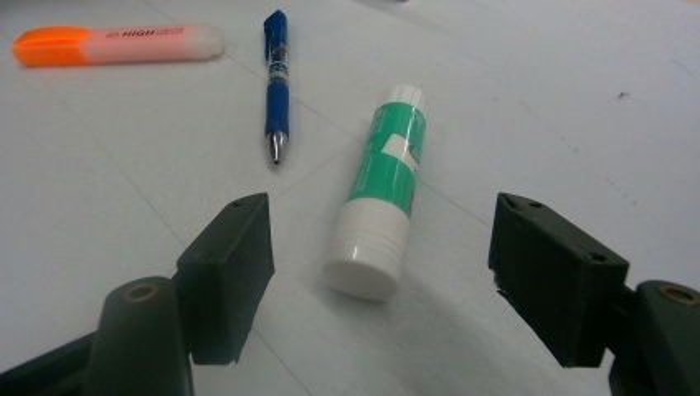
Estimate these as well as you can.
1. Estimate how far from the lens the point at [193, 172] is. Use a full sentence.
Relative to the camera, the point at [193, 172] sits at a depth of 16.5 centimeters.
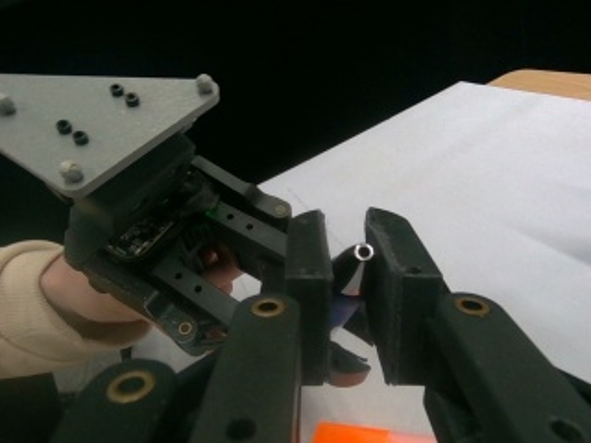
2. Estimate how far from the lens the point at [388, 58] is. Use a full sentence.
Relative to the camera, the point at [388, 58] sits at a depth of 122.8 centimeters.
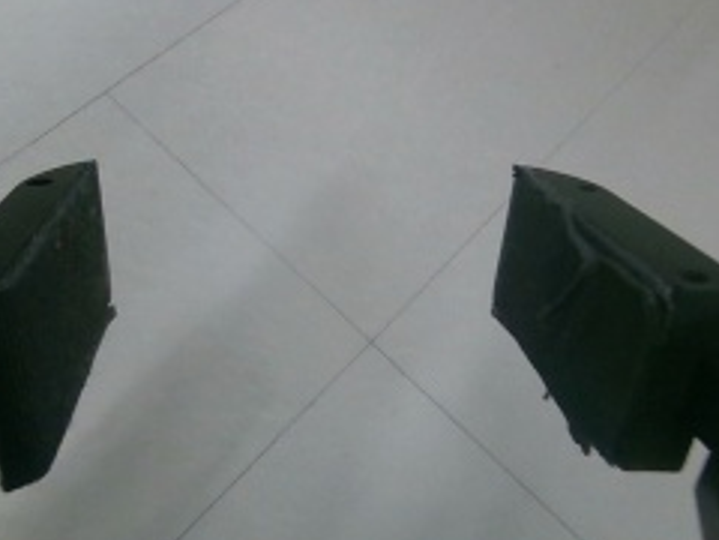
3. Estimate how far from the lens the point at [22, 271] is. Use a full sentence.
Relative to the camera, the point at [22, 271] sits at a depth of 7.2 centimeters.
